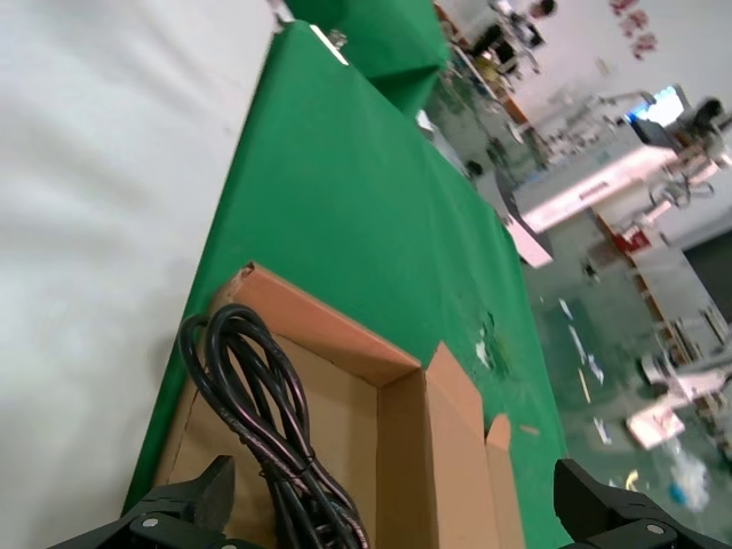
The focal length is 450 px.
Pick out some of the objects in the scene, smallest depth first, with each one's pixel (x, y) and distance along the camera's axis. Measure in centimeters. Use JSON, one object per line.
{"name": "black cable bundle", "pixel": [196, 367], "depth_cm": 21.3}
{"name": "open cardboard box", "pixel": [408, 444], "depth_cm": 35.7}

